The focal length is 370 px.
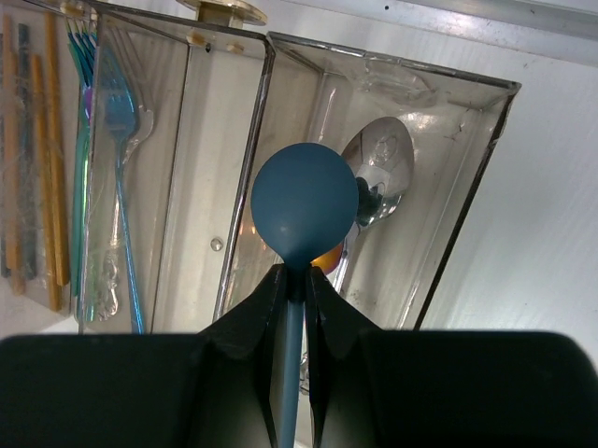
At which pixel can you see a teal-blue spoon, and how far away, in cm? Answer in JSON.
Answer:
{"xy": [304, 206], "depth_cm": 13.5}

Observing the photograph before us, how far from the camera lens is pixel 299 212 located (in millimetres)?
135

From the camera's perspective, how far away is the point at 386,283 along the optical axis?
0.190 metres

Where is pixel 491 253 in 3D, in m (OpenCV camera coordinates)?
(0.091, 0.014, 0.170)

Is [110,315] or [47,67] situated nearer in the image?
[47,67]

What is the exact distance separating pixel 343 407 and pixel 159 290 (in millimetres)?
219

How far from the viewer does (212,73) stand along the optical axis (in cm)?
20.2

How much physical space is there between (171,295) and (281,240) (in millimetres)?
140

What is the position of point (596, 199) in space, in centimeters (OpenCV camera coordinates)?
(12.6, -1.0, 15.2)

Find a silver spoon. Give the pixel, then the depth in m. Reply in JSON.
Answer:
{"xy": [383, 167], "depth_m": 0.178}

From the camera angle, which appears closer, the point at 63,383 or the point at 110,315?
the point at 63,383

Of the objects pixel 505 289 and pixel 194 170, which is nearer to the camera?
pixel 505 289

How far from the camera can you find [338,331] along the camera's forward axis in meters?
0.080

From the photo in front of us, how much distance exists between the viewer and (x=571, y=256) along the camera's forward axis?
0.159 m

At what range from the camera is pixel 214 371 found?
0.141ft

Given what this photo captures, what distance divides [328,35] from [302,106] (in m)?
0.036

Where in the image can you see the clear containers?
[266,56]

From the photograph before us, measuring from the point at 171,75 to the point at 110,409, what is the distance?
21.5 cm

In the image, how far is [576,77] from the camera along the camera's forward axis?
0.481 feet

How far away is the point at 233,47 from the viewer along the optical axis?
18.0 cm
